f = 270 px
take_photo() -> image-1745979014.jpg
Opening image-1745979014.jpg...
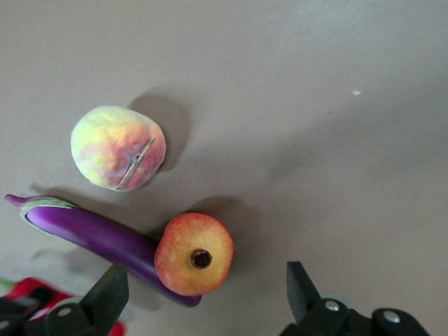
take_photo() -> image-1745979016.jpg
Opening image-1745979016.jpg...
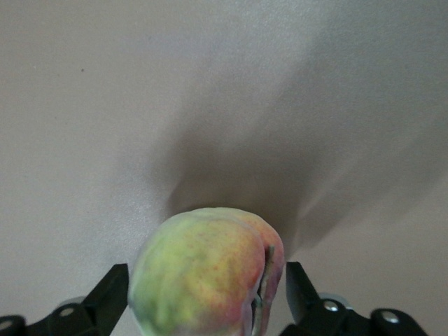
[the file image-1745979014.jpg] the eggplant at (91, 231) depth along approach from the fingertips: 12 centimeters
